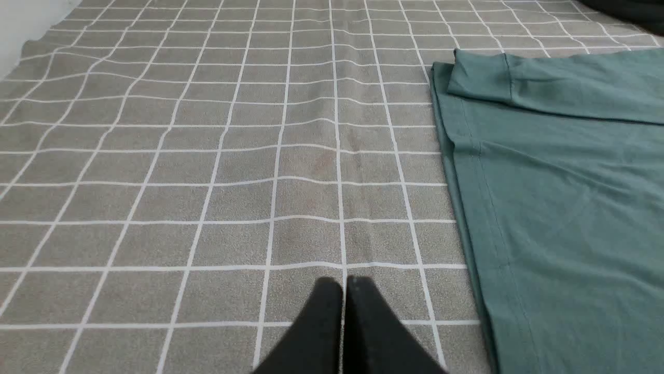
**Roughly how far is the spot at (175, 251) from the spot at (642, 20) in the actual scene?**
~0.602 metres

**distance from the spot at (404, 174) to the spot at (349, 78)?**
~0.149 metres

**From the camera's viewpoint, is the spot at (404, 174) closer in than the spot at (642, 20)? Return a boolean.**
True

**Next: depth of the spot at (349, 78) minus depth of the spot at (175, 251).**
~0.163 metres

